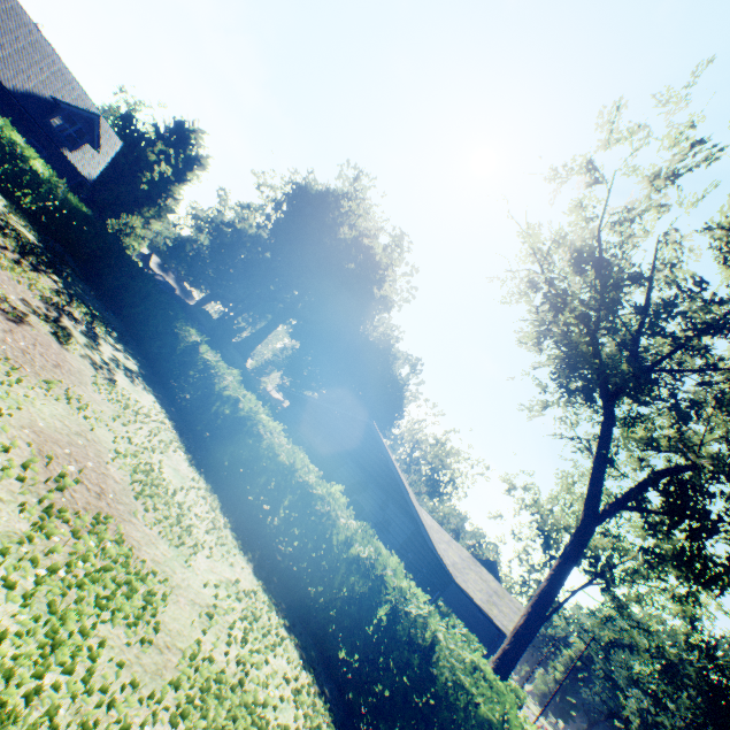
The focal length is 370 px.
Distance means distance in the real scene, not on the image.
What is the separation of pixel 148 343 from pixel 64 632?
1477cm

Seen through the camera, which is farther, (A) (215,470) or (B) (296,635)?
(A) (215,470)

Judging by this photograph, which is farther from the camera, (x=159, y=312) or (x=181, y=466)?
(x=159, y=312)

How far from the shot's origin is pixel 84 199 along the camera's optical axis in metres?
54.6

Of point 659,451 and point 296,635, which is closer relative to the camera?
point 296,635

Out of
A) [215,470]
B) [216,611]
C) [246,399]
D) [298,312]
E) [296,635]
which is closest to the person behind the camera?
[216,611]

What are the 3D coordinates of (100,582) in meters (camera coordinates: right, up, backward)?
(-3.02, -2.48, -4.21)

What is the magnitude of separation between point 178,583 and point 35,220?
878 inches

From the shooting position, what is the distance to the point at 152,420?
10.2 m

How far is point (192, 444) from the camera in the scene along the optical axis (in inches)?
468

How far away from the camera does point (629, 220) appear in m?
14.1

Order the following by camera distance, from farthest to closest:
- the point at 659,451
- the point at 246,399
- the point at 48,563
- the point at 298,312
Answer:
1. the point at 298,312
2. the point at 659,451
3. the point at 246,399
4. the point at 48,563

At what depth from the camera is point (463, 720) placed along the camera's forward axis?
687 cm

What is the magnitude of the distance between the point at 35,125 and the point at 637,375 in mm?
37625

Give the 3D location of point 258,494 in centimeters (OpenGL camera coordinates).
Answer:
(-310, -377, -1066)

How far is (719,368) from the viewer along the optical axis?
13.3 meters

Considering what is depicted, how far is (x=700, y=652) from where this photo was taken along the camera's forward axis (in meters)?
56.4

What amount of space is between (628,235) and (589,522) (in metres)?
11.3

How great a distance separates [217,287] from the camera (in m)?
73.4

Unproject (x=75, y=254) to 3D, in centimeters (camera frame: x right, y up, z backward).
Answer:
(-1649, 627, -2093)

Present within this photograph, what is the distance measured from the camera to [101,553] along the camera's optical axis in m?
4.63

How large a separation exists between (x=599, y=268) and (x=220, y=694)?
20.0 meters

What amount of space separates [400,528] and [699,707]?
2789 inches
